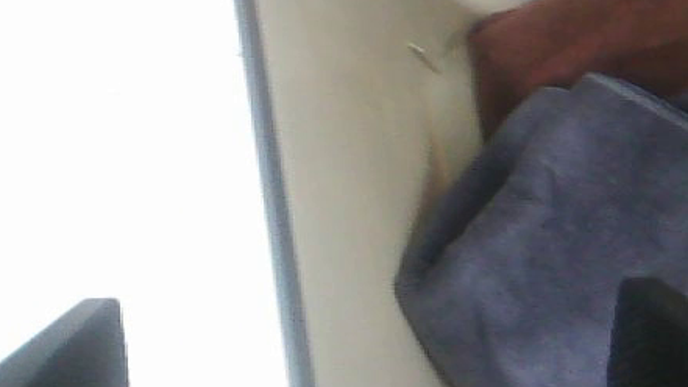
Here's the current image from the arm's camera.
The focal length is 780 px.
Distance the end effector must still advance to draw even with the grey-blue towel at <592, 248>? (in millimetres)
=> 202 mm
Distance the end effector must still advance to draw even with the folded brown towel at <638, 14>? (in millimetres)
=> 300 mm
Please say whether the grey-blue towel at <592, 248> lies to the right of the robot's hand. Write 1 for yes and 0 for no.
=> 1
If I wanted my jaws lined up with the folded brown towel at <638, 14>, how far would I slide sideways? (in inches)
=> right 6.0 in
